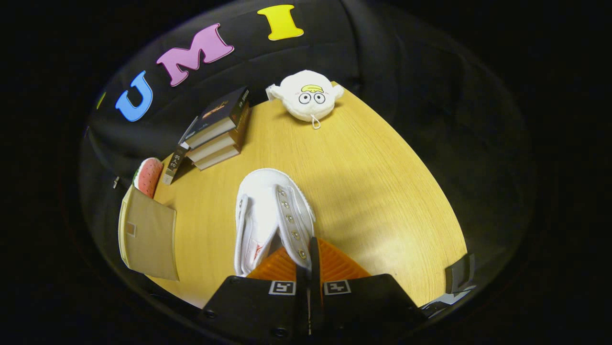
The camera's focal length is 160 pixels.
Q1. Nearer to camera: the wooden table at pixel (373, 191), or the spot at pixel (218, 166)? Answer in a sentence.
A1. In the depth comparison of the wooden table at pixel (373, 191) and the spot at pixel (218, 166), the closer one is the wooden table at pixel (373, 191).

Q2. How far is the wooden table at pixel (373, 191) to the spot at pixel (394, 75) (mm)? Answer in a sentence.
A2. Measured in 3D, the distance from the wooden table at pixel (373, 191) to the spot at pixel (394, 75) is 697 millimeters.

Q3. Need to know if the spot at pixel (277, 145) is further from the camera than the spot at pixel (394, 75). (yes/no)
A3. no

